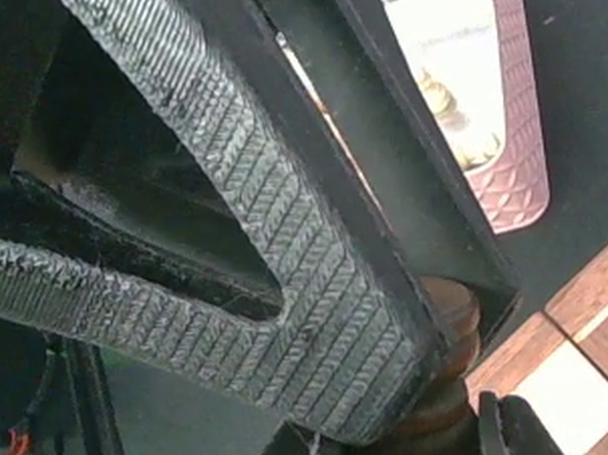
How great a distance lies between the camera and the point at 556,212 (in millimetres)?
336

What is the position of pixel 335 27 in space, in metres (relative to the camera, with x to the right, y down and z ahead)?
(0.004, -0.026, 0.101)

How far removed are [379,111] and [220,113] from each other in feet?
0.097

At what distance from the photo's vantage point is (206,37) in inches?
2.88

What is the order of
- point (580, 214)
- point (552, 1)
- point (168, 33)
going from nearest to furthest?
1. point (168, 33)
2. point (580, 214)
3. point (552, 1)

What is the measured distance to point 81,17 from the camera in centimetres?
7.6

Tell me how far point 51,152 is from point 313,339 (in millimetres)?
62

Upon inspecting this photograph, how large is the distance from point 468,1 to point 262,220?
383mm

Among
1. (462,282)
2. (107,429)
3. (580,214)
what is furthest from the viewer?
(107,429)

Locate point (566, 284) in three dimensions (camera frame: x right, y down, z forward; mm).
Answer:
(99, 22, 292)

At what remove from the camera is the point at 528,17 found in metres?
0.397

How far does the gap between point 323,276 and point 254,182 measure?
0.011 meters

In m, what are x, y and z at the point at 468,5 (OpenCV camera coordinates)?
(0.092, -0.124, 0.426)

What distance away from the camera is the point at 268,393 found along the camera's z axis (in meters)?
0.083

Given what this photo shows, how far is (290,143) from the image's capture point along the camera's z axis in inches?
2.93

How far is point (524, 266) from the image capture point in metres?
0.333

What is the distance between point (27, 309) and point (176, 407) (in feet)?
1.104

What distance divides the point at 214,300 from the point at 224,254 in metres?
0.028

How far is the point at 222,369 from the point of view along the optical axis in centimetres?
8.4

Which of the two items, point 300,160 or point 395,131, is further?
point 395,131

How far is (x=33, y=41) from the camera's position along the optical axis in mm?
93

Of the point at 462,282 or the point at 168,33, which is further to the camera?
the point at 462,282
